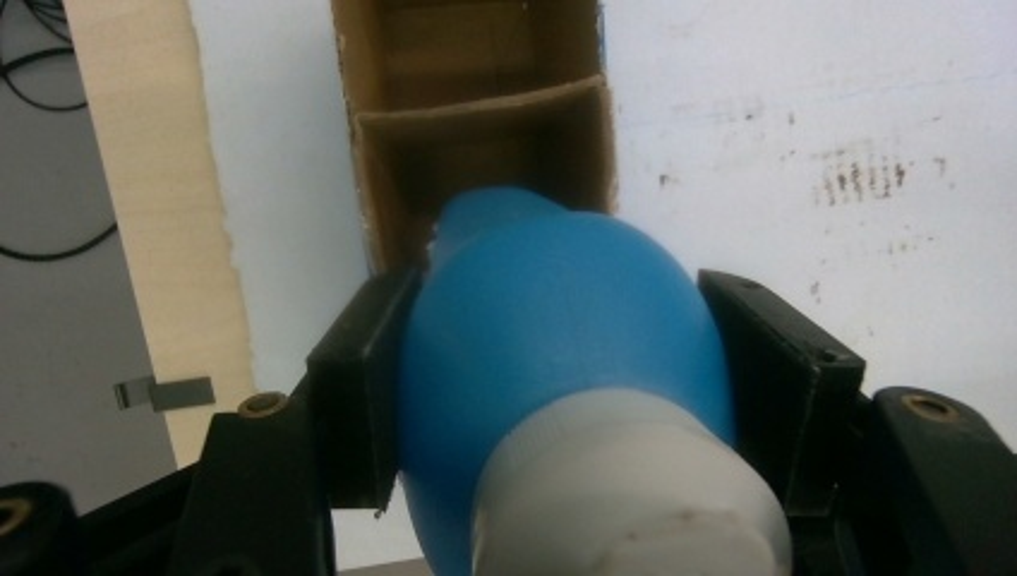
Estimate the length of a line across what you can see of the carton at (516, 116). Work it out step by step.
True size ≈ 9.7 cm
Endpoints: (353, 136), (608, 106)
Size in pixels = √((608 - 353)² + (136 - 106)²) = 257 px
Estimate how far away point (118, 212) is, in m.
0.36
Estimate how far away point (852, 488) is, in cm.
7.6
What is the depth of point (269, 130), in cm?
35.4
